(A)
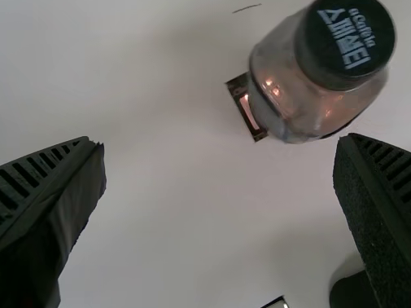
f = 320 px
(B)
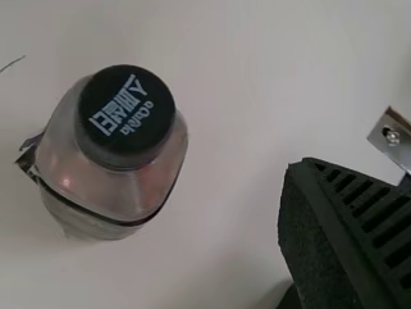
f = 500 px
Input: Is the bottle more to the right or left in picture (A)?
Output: right
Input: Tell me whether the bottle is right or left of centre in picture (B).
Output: left
